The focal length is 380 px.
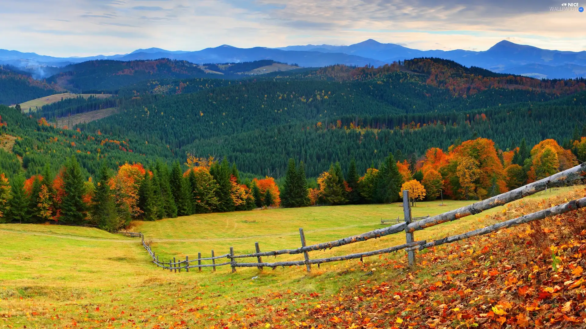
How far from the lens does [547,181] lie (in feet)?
30.4

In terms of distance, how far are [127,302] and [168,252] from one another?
28147 millimetres

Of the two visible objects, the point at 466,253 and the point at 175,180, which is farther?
the point at 175,180

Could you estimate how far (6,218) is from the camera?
202ft

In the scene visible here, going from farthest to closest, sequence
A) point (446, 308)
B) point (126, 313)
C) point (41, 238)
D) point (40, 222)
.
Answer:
point (40, 222)
point (41, 238)
point (126, 313)
point (446, 308)

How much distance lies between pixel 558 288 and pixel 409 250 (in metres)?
5.39

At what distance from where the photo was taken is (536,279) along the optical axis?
26.7 ft

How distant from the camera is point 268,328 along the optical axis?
34.4 ft

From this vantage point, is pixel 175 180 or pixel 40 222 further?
pixel 175 180

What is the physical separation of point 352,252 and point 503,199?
11972mm

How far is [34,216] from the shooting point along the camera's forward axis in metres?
63.8

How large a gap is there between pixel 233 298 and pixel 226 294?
1.36 meters

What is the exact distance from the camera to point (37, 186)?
63094 mm

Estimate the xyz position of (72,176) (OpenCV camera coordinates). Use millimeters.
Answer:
(-36714, 2010, 64062)

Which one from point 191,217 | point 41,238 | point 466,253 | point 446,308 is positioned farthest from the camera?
point 191,217

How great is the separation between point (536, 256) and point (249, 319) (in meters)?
8.00

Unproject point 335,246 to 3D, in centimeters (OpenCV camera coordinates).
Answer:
(172, 333, 1563)

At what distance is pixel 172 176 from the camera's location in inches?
3125

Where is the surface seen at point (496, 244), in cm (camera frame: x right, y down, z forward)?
(588, 231, 1110)

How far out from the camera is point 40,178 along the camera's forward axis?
65375mm

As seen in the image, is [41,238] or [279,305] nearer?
[279,305]

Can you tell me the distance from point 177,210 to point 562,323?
76562 mm

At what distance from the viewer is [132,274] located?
28.9 m
